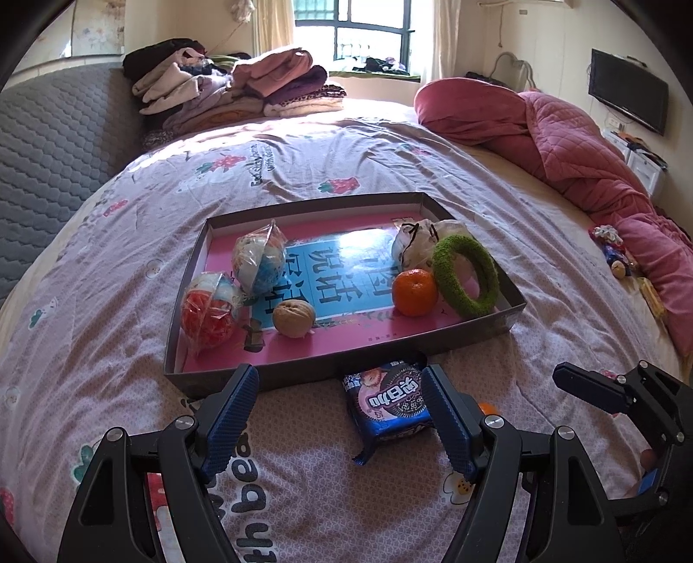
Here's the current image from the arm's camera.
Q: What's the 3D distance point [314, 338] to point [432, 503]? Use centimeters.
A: I'd say 15.3 cm.
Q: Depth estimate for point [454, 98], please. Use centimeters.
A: Depth: 62.3 cm.
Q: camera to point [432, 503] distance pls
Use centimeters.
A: The depth is 12.6 cm.
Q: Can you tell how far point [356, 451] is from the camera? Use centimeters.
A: That's 15.1 cm.
